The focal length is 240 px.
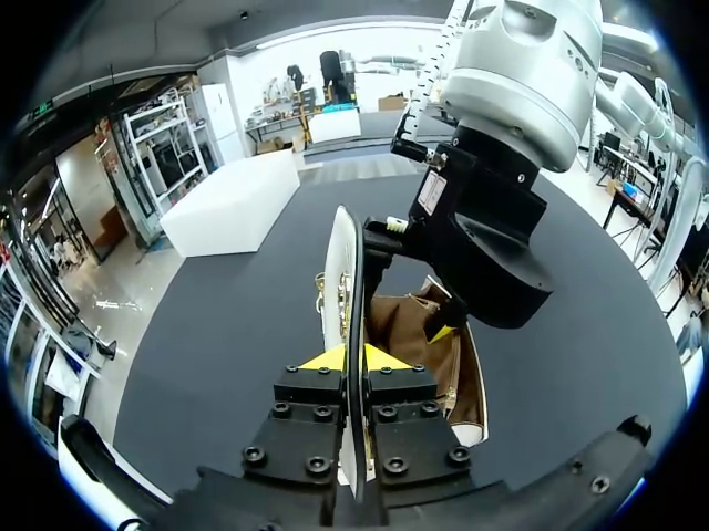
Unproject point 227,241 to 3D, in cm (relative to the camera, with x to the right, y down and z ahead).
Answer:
(-31.7, -5.4, 52.7)

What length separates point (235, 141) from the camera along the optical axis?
157.07 inches

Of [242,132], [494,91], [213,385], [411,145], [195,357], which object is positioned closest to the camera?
[494,91]

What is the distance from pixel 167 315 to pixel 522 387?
700 millimetres

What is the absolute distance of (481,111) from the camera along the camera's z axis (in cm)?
9.0

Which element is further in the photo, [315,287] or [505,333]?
[315,287]

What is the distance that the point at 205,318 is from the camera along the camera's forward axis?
1.317ft

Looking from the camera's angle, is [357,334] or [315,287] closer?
[357,334]

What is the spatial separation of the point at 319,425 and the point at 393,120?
7.240ft

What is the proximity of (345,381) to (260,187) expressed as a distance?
0.576m

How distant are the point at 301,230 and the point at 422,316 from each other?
41.2 centimetres

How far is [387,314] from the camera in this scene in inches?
10.94

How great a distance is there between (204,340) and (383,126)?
5.729 ft

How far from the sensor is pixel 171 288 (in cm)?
48.8

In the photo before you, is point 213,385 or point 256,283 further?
point 256,283

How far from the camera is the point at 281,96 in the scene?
3.981m

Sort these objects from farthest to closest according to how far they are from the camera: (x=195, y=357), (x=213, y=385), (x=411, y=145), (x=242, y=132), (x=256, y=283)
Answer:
(x=242, y=132)
(x=256, y=283)
(x=195, y=357)
(x=213, y=385)
(x=411, y=145)

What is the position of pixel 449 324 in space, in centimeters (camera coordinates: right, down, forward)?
(9.6, 6.2, 21.9)

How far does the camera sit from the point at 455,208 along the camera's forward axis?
116 millimetres

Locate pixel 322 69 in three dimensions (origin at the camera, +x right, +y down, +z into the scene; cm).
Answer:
(-56.9, -353.5, 315.2)

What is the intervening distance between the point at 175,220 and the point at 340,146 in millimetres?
983

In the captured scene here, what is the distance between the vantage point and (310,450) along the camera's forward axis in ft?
0.167

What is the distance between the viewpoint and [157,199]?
7.665ft
